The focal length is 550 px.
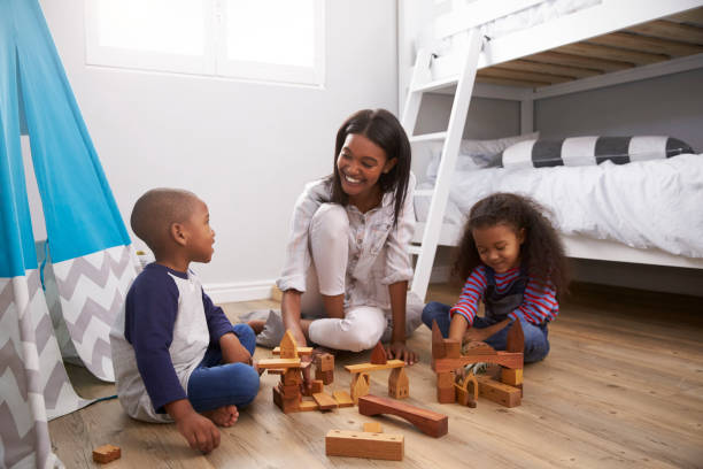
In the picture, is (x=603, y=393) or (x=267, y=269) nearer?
(x=603, y=393)

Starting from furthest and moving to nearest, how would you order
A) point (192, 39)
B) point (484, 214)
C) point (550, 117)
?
point (550, 117)
point (192, 39)
point (484, 214)

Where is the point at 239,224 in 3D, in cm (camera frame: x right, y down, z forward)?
(-51, -4, 247)

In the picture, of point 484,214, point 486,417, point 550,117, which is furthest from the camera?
point 550,117

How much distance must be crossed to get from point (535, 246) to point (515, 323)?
27cm

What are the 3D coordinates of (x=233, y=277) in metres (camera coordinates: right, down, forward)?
(-0.53, 0.19, 2.46)

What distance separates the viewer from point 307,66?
262 centimetres

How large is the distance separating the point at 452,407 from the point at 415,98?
1.71m

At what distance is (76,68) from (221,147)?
24.8 inches

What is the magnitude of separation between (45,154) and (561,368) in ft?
4.53

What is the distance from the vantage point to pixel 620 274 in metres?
2.72

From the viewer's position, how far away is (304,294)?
5.31 feet

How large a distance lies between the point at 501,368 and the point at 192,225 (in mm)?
780

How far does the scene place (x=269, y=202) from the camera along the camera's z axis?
2539 millimetres

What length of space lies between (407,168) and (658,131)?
1.59 m

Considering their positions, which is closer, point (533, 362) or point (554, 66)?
point (533, 362)

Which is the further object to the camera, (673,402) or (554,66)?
(554,66)

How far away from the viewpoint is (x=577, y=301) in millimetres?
2326

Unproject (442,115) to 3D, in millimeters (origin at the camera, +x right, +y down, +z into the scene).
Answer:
(488, -635, 2914)

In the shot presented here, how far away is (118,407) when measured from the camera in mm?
1163

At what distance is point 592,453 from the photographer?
0.90 meters

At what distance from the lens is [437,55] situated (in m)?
2.53

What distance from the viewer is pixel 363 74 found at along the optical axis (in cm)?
275
